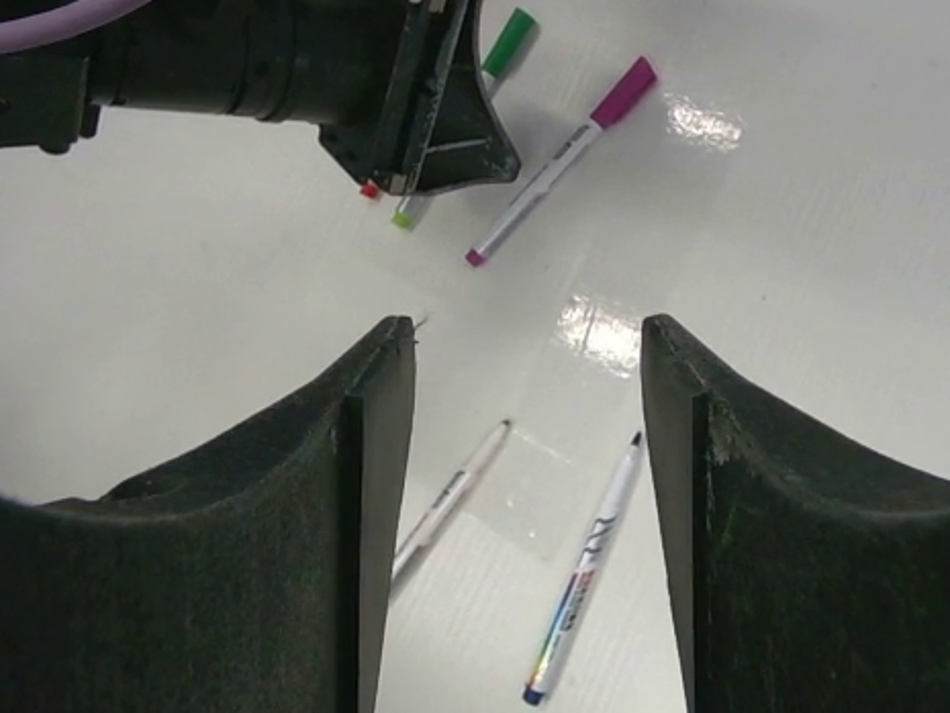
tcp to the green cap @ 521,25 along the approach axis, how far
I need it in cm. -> approximately 29.7 centimeters
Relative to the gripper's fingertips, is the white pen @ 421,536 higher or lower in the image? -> lower
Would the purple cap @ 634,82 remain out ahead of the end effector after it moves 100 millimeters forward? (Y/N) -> Y
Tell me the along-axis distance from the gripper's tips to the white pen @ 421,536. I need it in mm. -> approximately 59 millimeters
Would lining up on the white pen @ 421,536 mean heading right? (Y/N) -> N
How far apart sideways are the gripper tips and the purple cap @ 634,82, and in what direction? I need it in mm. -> right by 54 millimeters
